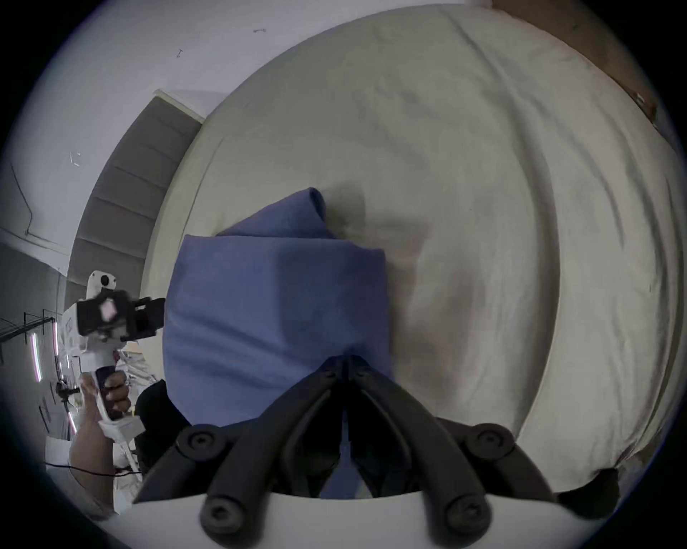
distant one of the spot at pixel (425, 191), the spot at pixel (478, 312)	spot at pixel (425, 191)
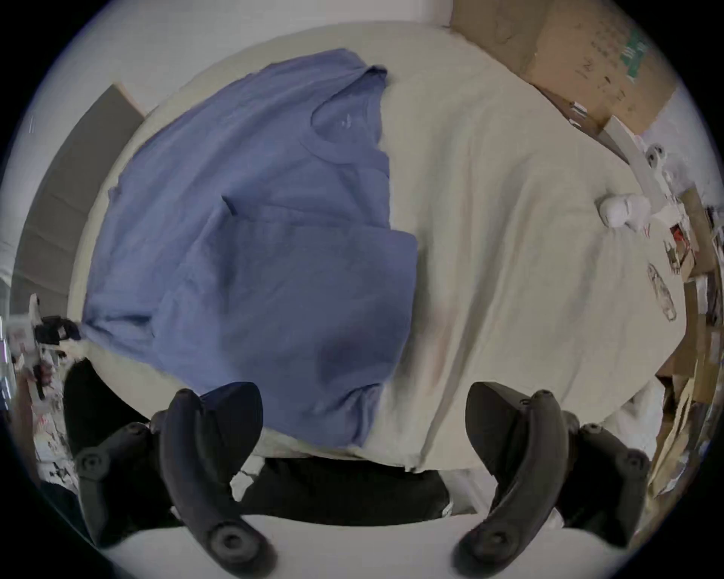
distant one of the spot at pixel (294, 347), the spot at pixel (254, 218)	spot at pixel (254, 218)
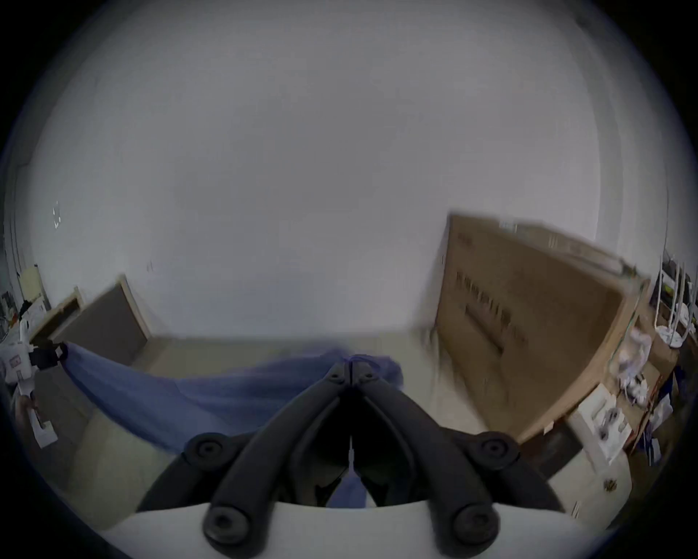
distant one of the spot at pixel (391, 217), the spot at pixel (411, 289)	spot at pixel (411, 289)
